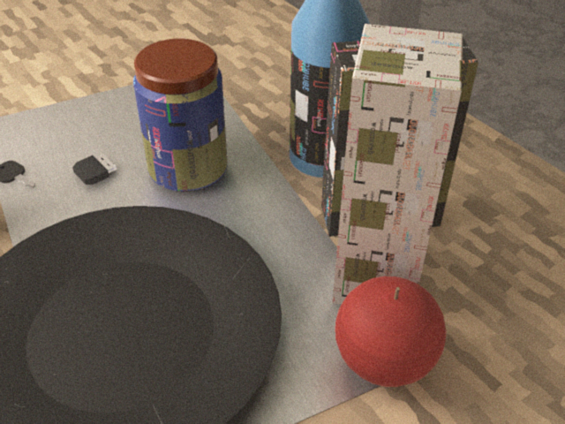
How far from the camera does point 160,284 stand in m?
0.560

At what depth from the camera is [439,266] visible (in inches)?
22.98

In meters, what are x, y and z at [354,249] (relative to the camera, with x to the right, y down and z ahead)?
(0.053, 0.028, 0.505)

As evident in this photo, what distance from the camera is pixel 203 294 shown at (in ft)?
1.813

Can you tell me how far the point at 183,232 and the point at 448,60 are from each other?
0.274 meters

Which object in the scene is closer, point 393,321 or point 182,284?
point 393,321

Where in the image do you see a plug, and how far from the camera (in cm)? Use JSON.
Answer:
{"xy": [94, 169], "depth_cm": 65.8}

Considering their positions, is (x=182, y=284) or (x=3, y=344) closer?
(x=3, y=344)

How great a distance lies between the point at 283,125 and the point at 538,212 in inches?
10.58

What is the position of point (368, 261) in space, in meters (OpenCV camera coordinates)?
(0.064, 0.037, 0.511)

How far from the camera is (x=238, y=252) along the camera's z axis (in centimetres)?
56.8

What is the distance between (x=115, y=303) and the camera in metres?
0.545

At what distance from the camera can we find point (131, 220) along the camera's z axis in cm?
59.6

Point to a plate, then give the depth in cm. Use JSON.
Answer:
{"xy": [134, 321], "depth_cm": 53.3}

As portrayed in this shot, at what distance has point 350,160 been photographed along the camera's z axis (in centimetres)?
44.9

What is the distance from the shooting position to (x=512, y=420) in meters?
0.479

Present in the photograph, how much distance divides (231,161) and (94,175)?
0.133 m

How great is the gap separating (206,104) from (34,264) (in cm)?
19.4

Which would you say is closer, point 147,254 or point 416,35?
point 416,35
